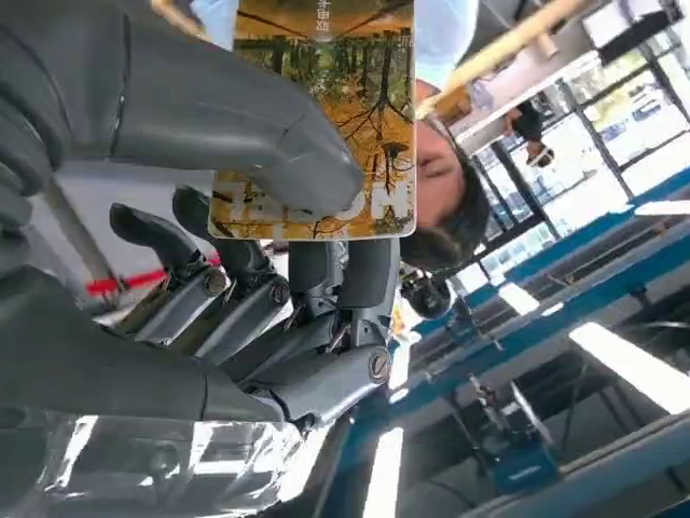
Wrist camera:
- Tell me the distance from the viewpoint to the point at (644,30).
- 6.9 feet.
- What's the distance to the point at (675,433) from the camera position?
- 5.4 feet.
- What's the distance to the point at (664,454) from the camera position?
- 5.5 feet.
